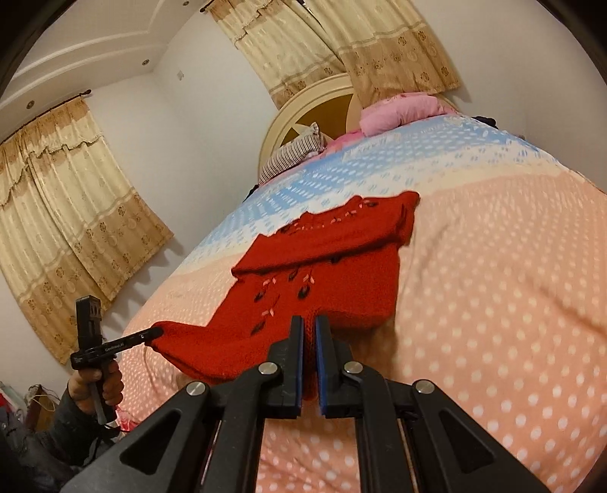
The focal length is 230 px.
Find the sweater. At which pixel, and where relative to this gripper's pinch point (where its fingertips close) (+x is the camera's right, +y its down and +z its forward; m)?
(342, 273), offset (0.050, -0.020, 0.205)

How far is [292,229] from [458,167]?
0.445m

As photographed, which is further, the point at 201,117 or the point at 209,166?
the point at 209,166

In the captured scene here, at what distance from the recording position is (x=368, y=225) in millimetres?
389

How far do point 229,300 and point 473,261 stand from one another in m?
0.428

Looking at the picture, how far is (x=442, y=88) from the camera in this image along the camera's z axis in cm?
114.0

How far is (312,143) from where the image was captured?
1642 mm

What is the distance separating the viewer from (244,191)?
245.0 centimetres

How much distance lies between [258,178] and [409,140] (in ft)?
5.885

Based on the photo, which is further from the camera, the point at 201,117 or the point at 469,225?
the point at 201,117

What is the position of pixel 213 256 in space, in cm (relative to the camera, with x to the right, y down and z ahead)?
(-35.5, -2.0, 84.6)

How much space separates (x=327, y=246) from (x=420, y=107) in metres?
1.221

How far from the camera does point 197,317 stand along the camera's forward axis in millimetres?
503

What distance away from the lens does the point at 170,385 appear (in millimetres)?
358

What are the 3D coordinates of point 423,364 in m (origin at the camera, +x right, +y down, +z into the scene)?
(0.104, 0.090, 0.174)

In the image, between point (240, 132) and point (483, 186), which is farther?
point (240, 132)

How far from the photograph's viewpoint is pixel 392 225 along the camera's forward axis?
13.10 inches

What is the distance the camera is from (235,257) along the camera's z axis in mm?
696
